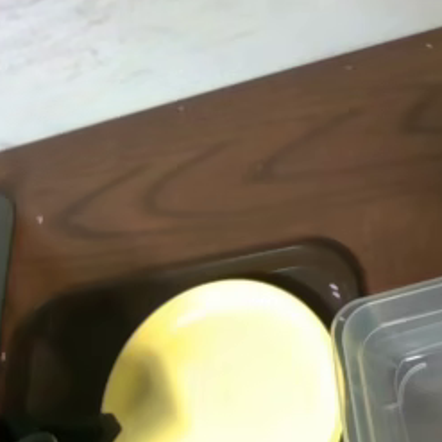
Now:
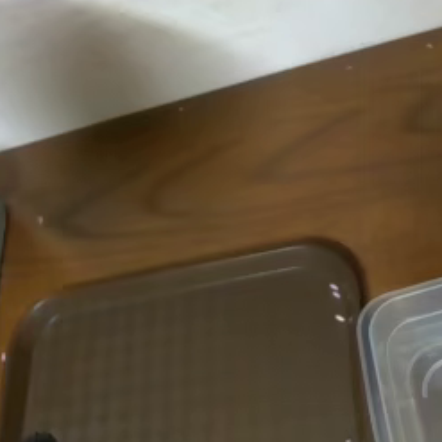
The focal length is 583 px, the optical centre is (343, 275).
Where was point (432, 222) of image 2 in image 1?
[432, 222]
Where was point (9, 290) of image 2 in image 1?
[10, 290]
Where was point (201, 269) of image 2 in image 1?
[201, 269]
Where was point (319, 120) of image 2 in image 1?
[319, 120]
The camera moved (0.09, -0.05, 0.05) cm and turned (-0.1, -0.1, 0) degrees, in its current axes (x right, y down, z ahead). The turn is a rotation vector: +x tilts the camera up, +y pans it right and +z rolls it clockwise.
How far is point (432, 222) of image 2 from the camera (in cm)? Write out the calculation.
Match in image 1: (432, 222)
Lens distortion: small
Without the rotation = (432, 222) rotated by (0.1, 0.1, 0) degrees = (433, 221)
Shift in x = 433 - 432 = 1 px, too small to triangulate
Depth by eye ≈ 43.8 cm
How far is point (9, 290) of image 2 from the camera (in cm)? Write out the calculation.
Match in image 1: (10, 290)
Lens distortion: small
Without the rotation = (10, 290) rotated by (0.1, 0.1, 0) degrees = (11, 289)
Shift in x = 11 - 9 = 2 px, too small to triangulate
Depth by eye ≈ 52.1 cm
